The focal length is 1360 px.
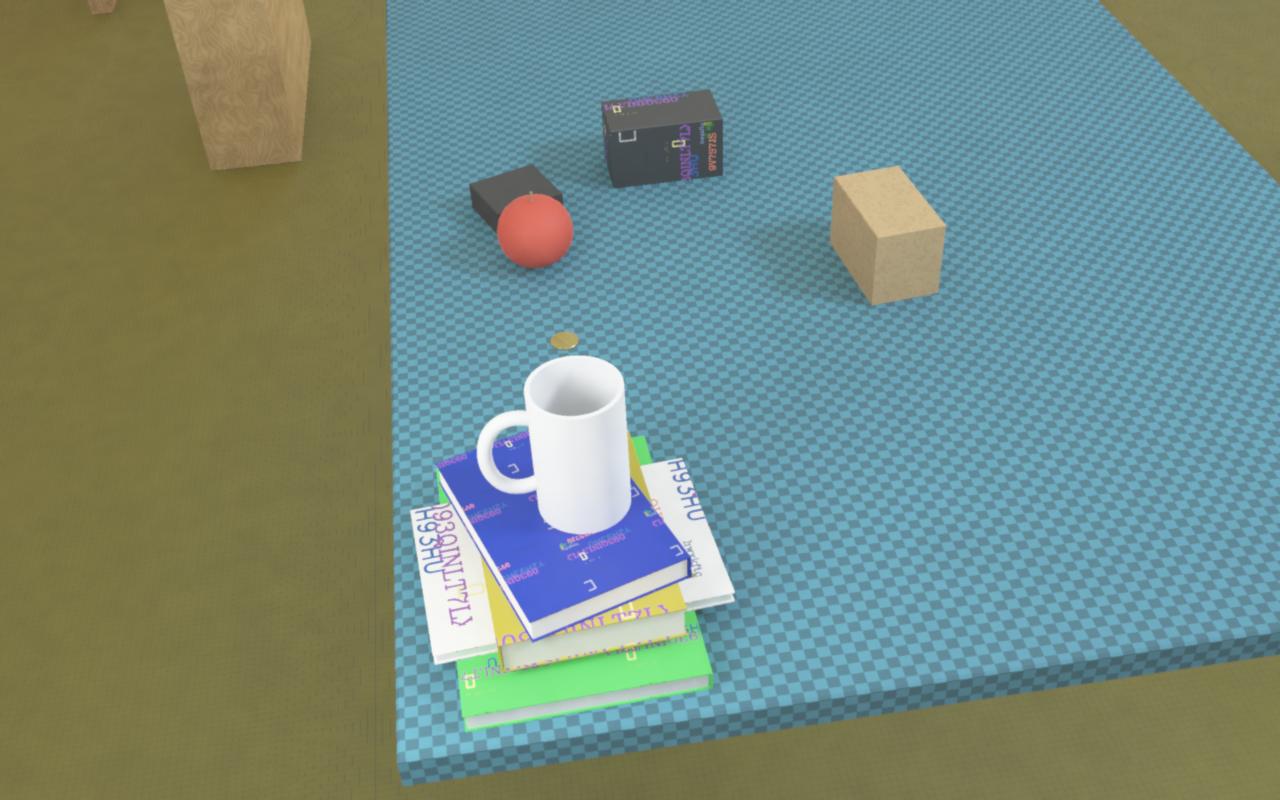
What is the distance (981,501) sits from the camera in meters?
1.052

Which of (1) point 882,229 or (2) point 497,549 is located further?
(1) point 882,229

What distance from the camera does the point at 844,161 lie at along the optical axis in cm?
144.8

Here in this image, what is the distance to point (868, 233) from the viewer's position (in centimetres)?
122.2

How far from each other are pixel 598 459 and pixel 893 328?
425 millimetres

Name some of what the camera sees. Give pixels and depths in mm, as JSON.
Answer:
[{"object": "book", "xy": [552, 558], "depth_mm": 923}]

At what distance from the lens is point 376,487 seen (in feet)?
7.612

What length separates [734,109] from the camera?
5.069ft

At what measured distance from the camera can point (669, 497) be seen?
40.61 inches

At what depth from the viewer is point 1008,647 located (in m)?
0.942

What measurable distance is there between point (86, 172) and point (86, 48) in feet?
2.284

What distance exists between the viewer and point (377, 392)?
2516mm

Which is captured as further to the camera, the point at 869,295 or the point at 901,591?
the point at 869,295

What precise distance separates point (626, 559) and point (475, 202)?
0.586 m

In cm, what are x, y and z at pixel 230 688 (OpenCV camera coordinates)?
(-60.2, 42.4, 200.4)

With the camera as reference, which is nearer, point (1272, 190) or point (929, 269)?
point (929, 269)

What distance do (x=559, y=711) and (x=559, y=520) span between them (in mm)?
128

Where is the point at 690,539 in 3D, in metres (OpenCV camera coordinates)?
(0.037, 0.102, 0.997)
